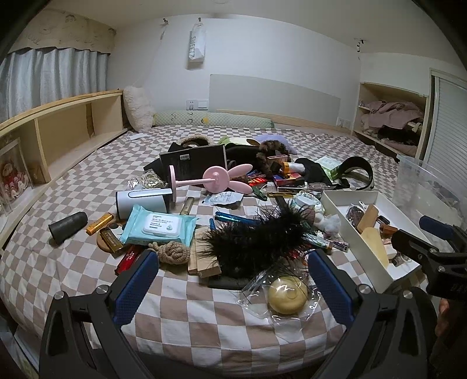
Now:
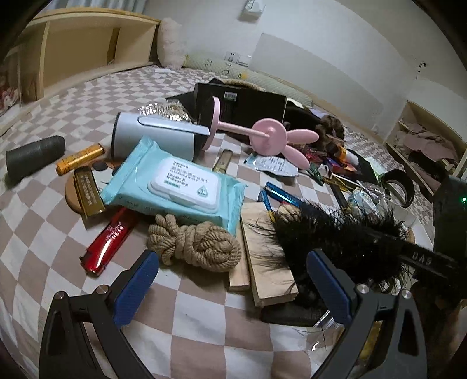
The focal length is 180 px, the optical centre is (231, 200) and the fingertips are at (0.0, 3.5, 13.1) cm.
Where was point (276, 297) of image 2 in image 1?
[207, 269]
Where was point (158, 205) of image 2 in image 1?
[148, 239]
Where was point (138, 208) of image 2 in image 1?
[140, 242]
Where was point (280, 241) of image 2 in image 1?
[211, 243]
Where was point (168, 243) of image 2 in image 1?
[155, 254]
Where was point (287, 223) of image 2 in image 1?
[216, 234]
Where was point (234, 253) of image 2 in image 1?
[184, 252]
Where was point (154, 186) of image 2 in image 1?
[145, 230]
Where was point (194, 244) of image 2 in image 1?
[166, 252]
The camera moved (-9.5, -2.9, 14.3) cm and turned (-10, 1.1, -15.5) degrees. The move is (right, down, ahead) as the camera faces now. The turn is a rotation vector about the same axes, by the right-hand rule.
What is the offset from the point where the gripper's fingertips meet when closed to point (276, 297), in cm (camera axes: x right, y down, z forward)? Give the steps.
In image 1: (207, 269)
Lens distortion: too large to triangulate
Estimated depth ≈ 11.9 cm
Right of the camera ≈ 3.4 cm
Down from the camera ≈ 7.4 cm
Offset = (right, down, depth) - fingertips = (3.4, 7.4, 11.9) - (0.0, 3.5, 13.1) = (3.4, 3.9, -1.2) cm
Between the fingers? no
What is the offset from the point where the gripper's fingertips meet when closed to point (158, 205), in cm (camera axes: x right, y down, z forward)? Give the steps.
In image 1: (148, 239)
Lens distortion: small
Without the rotation = (148, 239) rotated by (10, -1.1, 15.5) degrees = (142, 184)
Disparity in y = 184 - 205 = -21 px
Pixels from centre = 184 - 200 = -16 px
Depth = (focal length * move down - pixels from centre * move ahead) / disparity = (180 * (-2.9) - (-16) * 14.3) / (-21) = (-522 - (-228.8)) / (-21) = -293.2 / (-21) = 14.0 cm
Right of the camera ≈ -6.1 cm
Down from the camera ≈ 0.5 cm
Offset = (right, down, depth) - fingertips = (-6.1, 0.5, 14.0) - (0.0, 3.5, 13.1) = (-6.1, -3.0, 0.9) cm
Between the fingers? no
